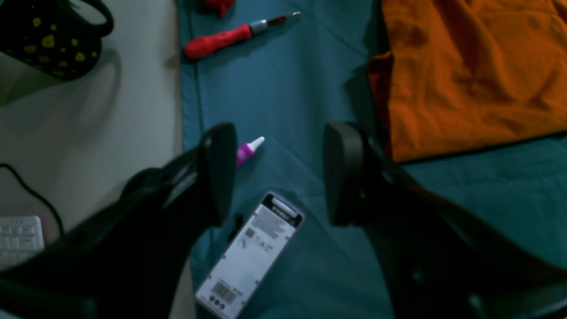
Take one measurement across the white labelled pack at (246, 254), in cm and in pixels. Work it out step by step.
Real size ~ 4.8 cm
Edges: (229, 243), (269, 270)
Size in pixels = sqrt((269 - 229)**2 + (270 - 243)**2) = 48 px
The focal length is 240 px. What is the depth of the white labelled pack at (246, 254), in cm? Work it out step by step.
Distance = focal length * real size / size in pixels = 240 * 4.8 / 48 = 24.0 cm
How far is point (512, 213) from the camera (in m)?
0.24
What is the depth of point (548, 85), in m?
0.25
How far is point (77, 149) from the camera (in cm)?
29.0
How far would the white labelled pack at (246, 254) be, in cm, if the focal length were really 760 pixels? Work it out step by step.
Distance = focal length * real size / size in pixels = 760 * 4.8 / 48 = 76.0 cm
